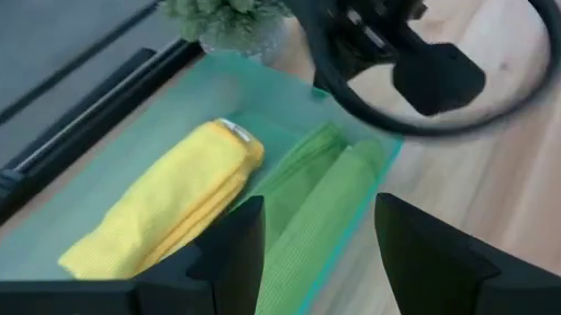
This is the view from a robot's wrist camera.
1. How far left or right should I steer the arm to line up with the yellow towel located at (176, 199)?
left by 0.093 metres
2. What forward distance along the tool axis separates the fingertips from the green towel located at (317, 154)?
0.178 metres
3. Give me the depth of the yellow towel located at (176, 199).
0.268 metres
